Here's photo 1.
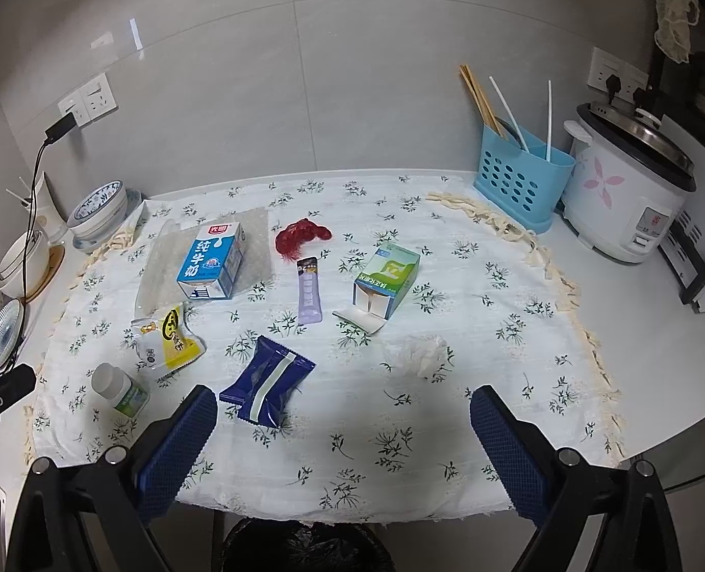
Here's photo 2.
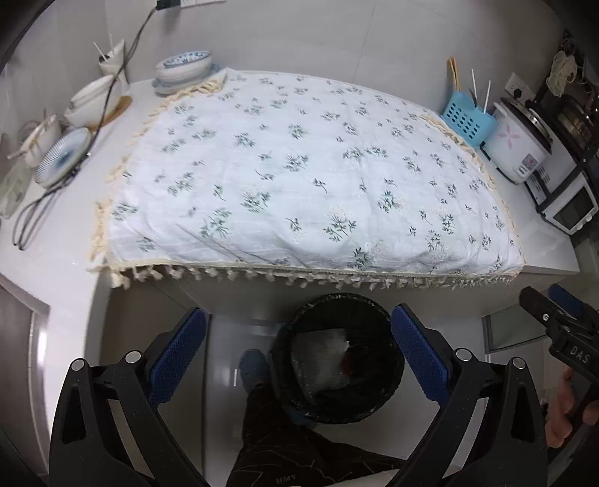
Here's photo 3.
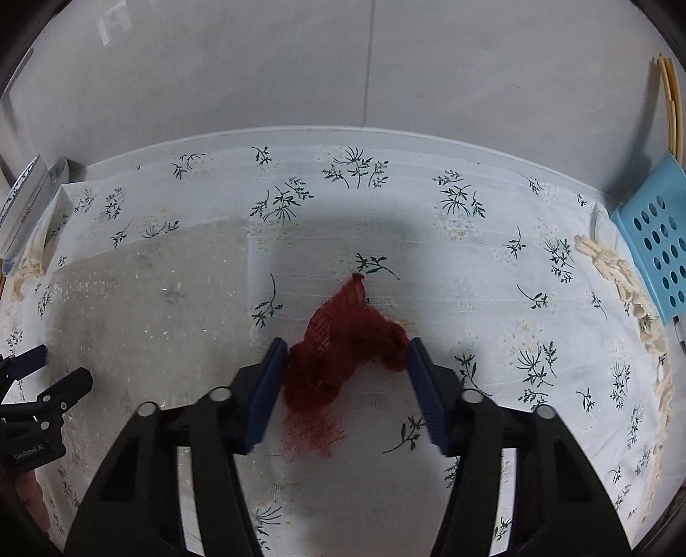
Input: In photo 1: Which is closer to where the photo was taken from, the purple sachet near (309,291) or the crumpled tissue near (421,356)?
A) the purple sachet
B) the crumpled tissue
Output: B)
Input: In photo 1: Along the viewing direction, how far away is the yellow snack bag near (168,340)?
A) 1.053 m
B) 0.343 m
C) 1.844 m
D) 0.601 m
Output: B)
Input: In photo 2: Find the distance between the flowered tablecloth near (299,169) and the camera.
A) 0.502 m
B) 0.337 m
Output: B)
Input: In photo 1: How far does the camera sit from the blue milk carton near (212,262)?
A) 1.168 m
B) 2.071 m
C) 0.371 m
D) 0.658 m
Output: C)
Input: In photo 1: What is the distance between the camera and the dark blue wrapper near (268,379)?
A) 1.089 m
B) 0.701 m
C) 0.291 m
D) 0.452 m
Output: C)
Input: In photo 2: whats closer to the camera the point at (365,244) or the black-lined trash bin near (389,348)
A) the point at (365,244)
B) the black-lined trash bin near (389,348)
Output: A)
